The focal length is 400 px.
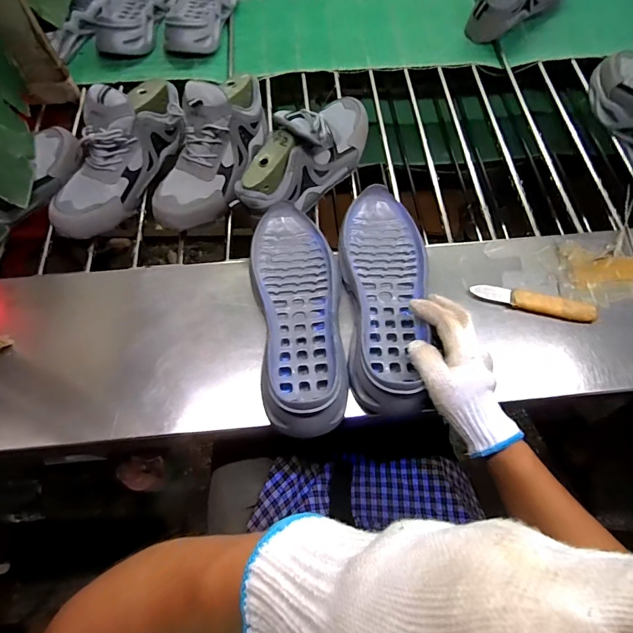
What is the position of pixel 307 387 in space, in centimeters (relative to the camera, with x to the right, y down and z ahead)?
(-1.1, 8.2, 46.7)

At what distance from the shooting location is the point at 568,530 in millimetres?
380

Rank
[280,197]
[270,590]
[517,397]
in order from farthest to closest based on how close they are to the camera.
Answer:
[280,197]
[517,397]
[270,590]

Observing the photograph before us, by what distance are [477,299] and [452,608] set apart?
487 mm

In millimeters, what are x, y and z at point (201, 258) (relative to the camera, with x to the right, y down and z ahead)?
(-254, -129, 884)

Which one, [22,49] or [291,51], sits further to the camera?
[291,51]

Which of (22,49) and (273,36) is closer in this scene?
(22,49)

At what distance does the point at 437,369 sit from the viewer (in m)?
0.422

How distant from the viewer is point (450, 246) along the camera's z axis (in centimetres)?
58.3

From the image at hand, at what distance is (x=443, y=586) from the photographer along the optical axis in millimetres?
110

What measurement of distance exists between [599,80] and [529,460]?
724 mm

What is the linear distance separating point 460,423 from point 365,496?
220 mm

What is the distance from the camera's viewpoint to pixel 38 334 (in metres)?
0.615

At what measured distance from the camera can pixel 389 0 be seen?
896mm

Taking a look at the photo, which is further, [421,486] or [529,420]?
[529,420]

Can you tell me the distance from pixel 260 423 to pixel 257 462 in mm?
103

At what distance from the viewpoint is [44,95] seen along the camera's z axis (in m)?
0.721

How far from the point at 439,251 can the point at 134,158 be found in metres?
0.478

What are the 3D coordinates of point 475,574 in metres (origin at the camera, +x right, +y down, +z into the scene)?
(0.043, 0.071, 0.110)

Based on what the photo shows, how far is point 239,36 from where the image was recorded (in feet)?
2.801

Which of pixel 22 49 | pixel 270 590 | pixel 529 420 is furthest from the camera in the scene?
pixel 529 420

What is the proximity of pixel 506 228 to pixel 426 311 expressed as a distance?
0.694 meters

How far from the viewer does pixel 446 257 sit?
1.889 ft
